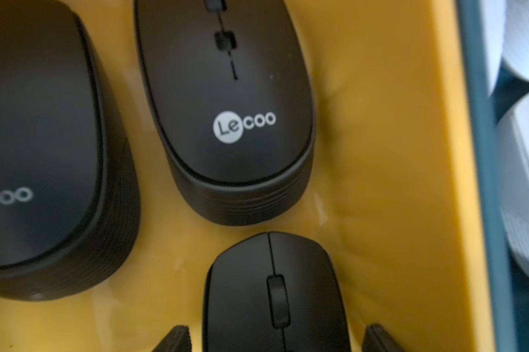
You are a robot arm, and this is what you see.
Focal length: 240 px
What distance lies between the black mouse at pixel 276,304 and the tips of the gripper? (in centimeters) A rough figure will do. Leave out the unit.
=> 2
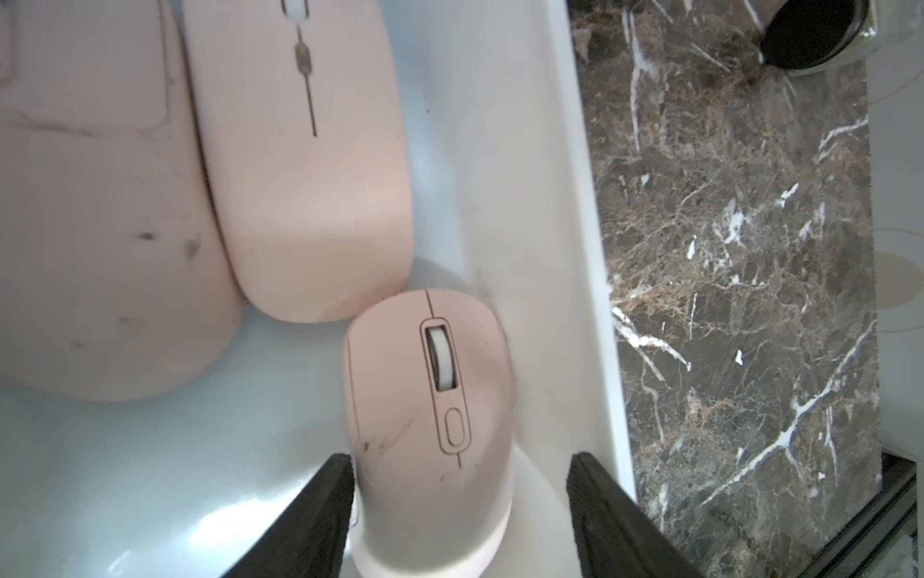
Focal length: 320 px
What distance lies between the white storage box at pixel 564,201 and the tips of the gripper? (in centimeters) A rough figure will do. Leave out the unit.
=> 8
